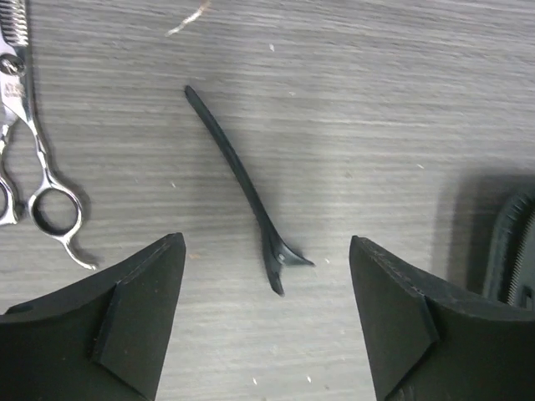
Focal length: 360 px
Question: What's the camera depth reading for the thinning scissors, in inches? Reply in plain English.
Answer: It's about 6.1 in away.

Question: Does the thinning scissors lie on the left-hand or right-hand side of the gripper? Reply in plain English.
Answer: For the thinning scissors, it's left.

